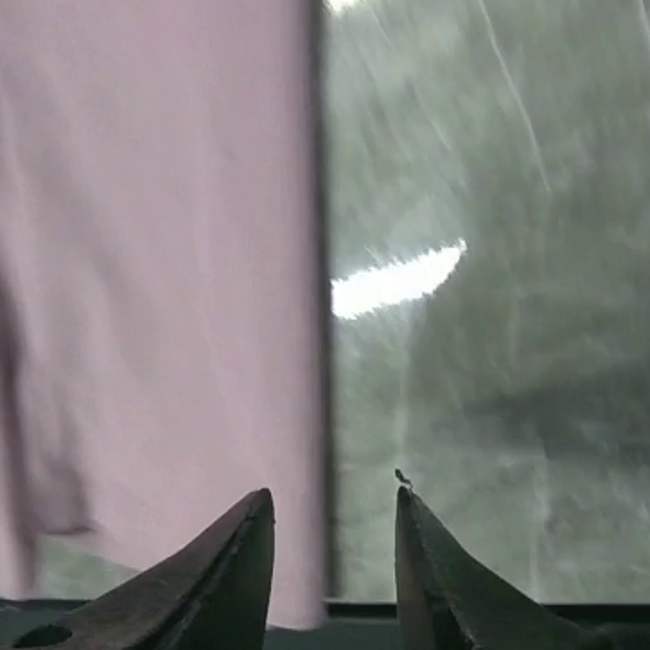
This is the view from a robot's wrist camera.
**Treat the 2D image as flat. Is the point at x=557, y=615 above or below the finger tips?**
below

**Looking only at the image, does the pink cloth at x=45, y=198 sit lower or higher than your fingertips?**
higher

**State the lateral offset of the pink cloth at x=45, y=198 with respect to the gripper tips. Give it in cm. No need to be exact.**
left 8 centimeters

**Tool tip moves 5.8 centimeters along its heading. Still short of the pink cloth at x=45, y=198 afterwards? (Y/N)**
Y

